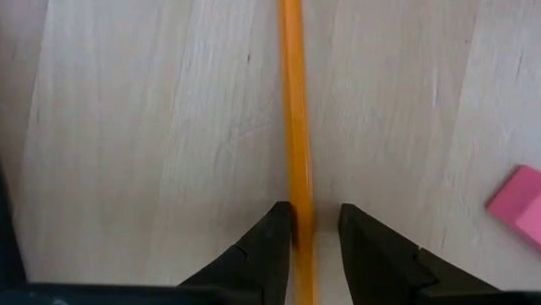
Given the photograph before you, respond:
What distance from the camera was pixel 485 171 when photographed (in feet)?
0.286

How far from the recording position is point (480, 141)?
8.7 cm

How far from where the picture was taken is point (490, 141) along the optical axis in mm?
87

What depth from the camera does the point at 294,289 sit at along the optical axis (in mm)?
96

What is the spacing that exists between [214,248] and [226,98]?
0.136 feet

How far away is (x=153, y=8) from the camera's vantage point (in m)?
0.084

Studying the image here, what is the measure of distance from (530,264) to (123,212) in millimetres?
117

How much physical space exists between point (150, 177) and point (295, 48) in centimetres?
5.2

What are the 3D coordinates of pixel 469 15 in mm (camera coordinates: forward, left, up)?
(84, -52, 36)

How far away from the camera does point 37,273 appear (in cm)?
8.9

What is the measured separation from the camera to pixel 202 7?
0.084 meters

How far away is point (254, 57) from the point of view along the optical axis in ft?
0.281

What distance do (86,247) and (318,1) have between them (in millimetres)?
91

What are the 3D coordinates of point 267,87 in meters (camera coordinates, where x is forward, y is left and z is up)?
(0.086, 0.001, 0.017)
